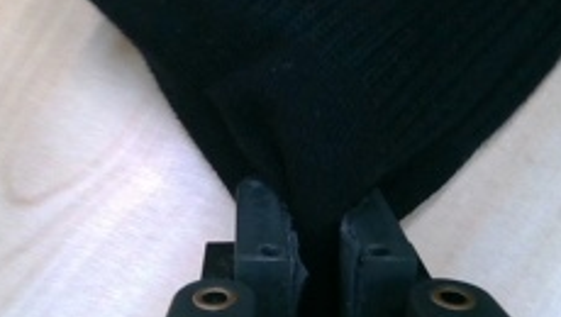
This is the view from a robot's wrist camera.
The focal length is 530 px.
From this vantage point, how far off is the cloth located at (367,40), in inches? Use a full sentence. From the viewpoint of this photo, the cloth located at (367,40) is 3.8 in away.
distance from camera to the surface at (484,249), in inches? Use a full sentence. The range from the camera to the surface at (484,249) is 4.6 in.
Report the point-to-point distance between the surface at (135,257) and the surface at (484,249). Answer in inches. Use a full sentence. The surface at (135,257) and the surface at (484,249) sit about 3.0 in from each other.
